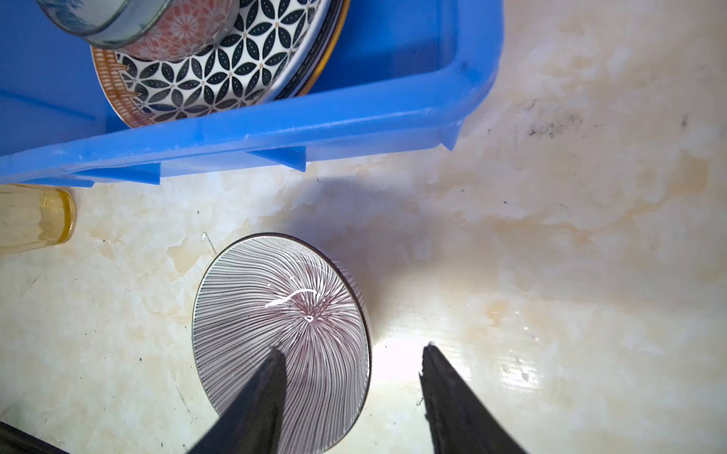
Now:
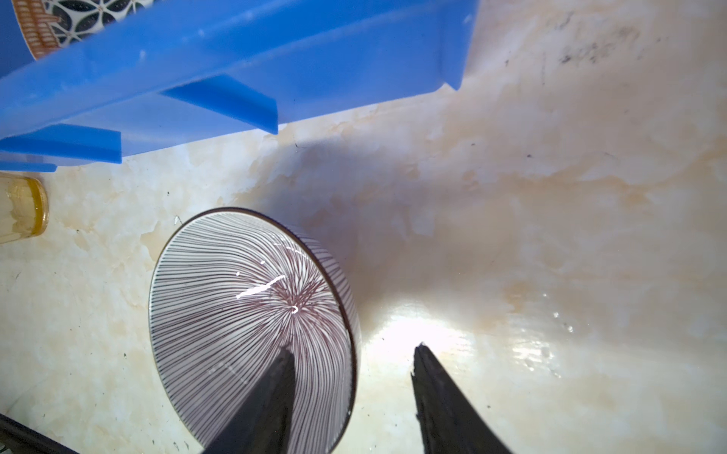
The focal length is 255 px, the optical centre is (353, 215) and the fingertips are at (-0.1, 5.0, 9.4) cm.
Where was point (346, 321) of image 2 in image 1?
[366, 329]
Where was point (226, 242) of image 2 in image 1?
[260, 259]
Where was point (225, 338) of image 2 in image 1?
[249, 342]
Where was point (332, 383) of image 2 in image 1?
[344, 383]
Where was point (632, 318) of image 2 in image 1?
[583, 333]
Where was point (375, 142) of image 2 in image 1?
[384, 183]
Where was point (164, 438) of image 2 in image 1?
[173, 441]
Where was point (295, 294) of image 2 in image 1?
[312, 306]
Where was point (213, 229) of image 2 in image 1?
[254, 248]
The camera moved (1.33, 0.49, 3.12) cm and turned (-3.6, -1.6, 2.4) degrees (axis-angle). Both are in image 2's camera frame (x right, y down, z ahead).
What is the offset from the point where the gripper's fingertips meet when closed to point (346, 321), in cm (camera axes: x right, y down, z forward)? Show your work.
Same point in image 1: (366, 329)
Lens distortion: small
With the camera's turn undone = (366, 329) rotated by (3.6, 1.6, -2.4) degrees = (377, 310)
Shift in x = 377 - 346 = 31 px
Pixels from centre = 377 - 353 = 24 px
Depth = (focal length * move right - pixels from centre * move ahead) / shift = (255 * 1.33 - 24 * 3.12) / 31 = (339.15 - 74.88) / 31 = 264.27 / 31 = 8.5 cm
Right of the camera ≈ -0.2 cm
Down from the camera ≈ 3.3 cm
From the fingertips = (right, down, depth) - fingertips = (-0.2, 3.3, 8.5) - (-0.1, 5.0, 9.4) = (-0.1, -1.7, -0.9) cm
If I closed now, would that point be between the fingertips? no
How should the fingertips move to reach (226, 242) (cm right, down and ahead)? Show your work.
Same point in image 1: (260, 259)
Lens distortion: small
With the camera's turn undone = (260, 259) rotated by (3.6, 1.6, -2.4) degrees = (270, 246)
Shift in x = 270 - 226 = 44 px
Pixels from centre = 270 - 353 = -83 px
Depth = (focal length * move right - pixels from centre * move ahead) / shift = (255 * 1.33 - (-83) * 3.12) / 44 = (339.15 - (-258.96)) / 44 = 598.11 / 44 = 13.6 cm
Right of the camera = (x - centre x) * depth / focal length = (226 - 353) * 13.6 / 255 = -6.8 cm
Down from the camera = (y - centre y) * depth / focal length = (242 - 215) * 13.6 / 255 = 1.4 cm
From the fingertips = (right, down, depth) - fingertips = (-6.8, 1.4, 13.6) - (-0.1, 5.0, 9.4) = (-6.7, -3.6, 4.2) cm
If I closed now, would that point be between the fingertips? no
